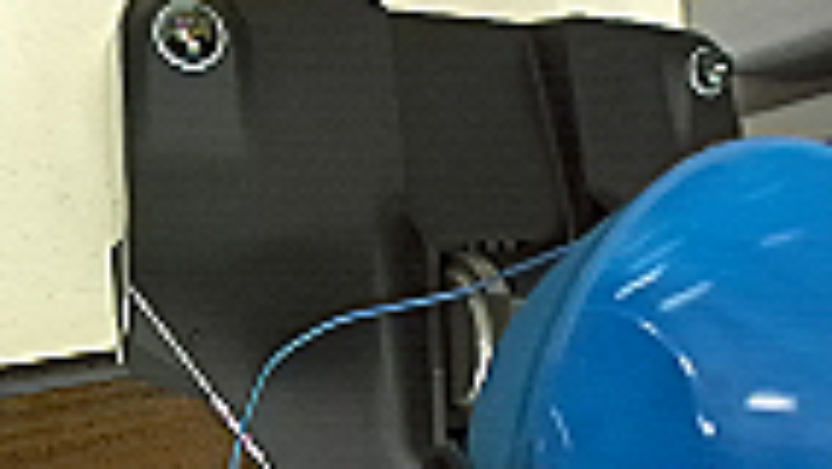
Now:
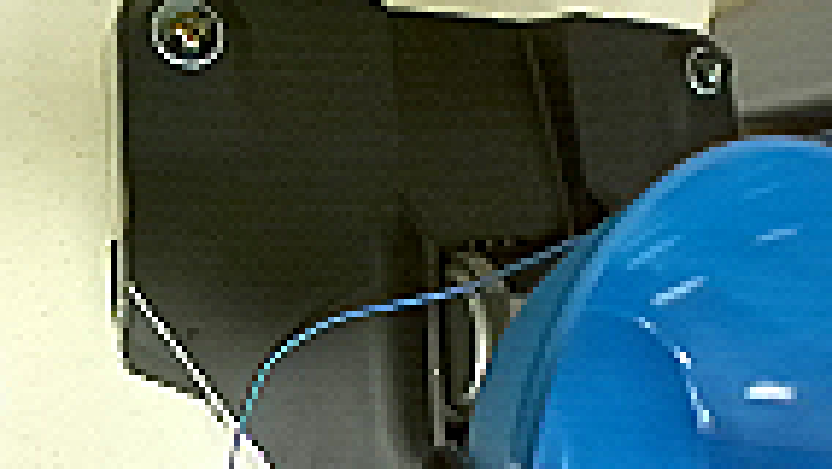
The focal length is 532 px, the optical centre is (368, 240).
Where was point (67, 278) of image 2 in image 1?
[68, 278]
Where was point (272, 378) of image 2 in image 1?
[275, 377]
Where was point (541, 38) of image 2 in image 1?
[542, 38]
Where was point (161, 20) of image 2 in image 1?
[161, 20]
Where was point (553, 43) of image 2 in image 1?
[554, 44]
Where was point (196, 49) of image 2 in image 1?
[197, 50]
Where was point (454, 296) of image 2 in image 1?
[457, 296]
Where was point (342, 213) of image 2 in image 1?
[344, 214]
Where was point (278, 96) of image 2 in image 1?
[279, 97]
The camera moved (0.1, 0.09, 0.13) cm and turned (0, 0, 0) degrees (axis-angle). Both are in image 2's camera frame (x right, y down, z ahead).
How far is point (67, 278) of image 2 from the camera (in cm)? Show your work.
Match in image 1: (68, 278)
Lens distortion: small
Corrected for the turn = (68, 278) rotated by (0, 0, 0) degrees = (68, 278)
Parallax in x = 68 − 67 = 1 px, too small to triangulate
Estimated depth ≈ 65.5 cm
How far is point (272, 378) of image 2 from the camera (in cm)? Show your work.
Match in image 1: (275, 377)
Lens distortion: small
Corrected for the turn = (275, 377) rotated by (0, 0, 0) degrees = (275, 377)
Parallax in x = 275 − 272 = 3 px, too small to triangulate
Estimated depth ≈ 39.8 cm
